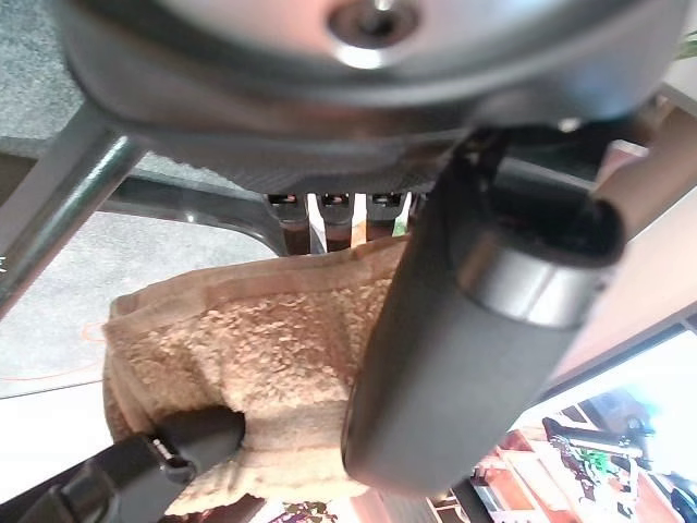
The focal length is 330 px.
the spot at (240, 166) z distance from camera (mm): 68
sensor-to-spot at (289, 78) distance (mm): 49
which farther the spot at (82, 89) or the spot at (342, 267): spot at (342, 267)
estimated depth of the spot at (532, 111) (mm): 53
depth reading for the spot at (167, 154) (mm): 67
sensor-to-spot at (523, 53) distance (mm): 46
